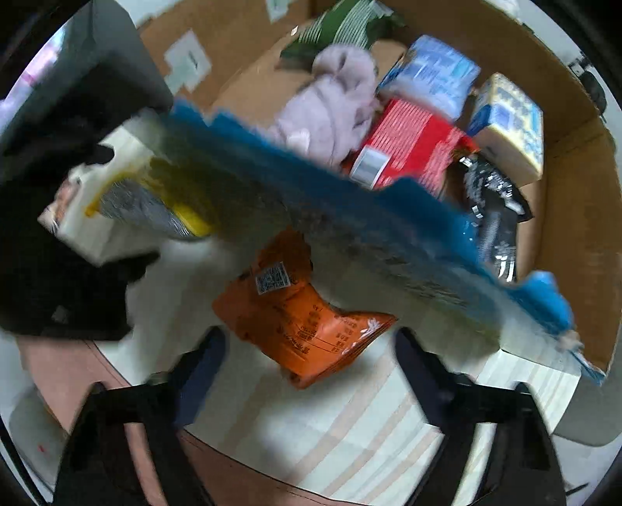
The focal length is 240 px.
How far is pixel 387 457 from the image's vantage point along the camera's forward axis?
0.10m

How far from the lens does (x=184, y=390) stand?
0.07 metres

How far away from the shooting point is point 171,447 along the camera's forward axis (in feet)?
0.14

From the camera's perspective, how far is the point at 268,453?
0.344ft

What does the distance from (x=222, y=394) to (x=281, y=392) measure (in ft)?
0.11

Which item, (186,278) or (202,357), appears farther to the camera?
(186,278)

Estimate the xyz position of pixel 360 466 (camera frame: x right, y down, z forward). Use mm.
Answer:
(30, 119, 104)

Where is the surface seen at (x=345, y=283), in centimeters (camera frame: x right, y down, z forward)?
(1.8, 0.8, 11.8)

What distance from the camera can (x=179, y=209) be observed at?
0.360 feet

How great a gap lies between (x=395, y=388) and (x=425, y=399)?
0.04 m

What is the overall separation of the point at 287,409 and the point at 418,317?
0.08 m

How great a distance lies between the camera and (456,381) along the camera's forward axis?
0.07 metres

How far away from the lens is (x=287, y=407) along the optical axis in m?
0.11

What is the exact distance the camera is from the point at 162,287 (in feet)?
0.38

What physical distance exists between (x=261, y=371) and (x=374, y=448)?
82 millimetres

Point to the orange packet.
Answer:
[299,316]

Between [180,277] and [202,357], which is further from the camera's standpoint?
[180,277]

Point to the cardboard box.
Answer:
[574,218]
